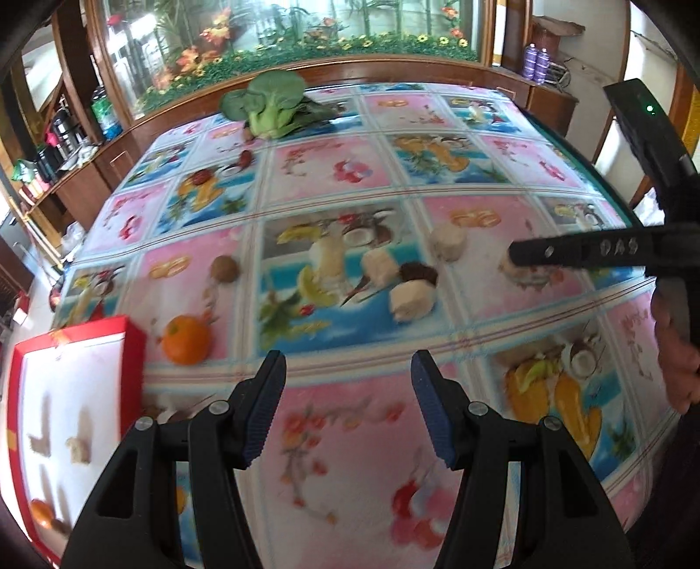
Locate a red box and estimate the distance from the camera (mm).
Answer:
(133,345), 151 mm

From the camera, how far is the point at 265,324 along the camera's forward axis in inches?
6.88

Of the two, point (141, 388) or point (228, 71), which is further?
point (228, 71)

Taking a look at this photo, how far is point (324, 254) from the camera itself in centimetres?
20.4

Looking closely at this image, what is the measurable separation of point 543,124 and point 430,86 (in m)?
0.241

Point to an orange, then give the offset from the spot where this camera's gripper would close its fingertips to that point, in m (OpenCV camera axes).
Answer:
(186,341), offset (-0.100, -0.002, 0.014)

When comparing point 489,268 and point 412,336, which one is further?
point 489,268

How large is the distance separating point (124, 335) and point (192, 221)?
5.71 inches

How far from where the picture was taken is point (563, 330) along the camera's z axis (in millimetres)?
152

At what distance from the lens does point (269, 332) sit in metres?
0.171

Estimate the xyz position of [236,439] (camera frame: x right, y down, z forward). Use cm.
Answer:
(-3.2, 4.4, 6.5)

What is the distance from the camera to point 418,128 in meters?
0.321

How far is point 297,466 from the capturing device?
0.406 feet

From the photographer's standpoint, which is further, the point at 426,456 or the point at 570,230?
the point at 570,230

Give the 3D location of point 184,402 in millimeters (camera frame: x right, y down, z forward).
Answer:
(-109, 76, 145)

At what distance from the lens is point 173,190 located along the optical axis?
28.7cm

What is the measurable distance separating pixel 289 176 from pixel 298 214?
0.070m

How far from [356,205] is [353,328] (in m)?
0.117

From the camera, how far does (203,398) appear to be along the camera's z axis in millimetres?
147
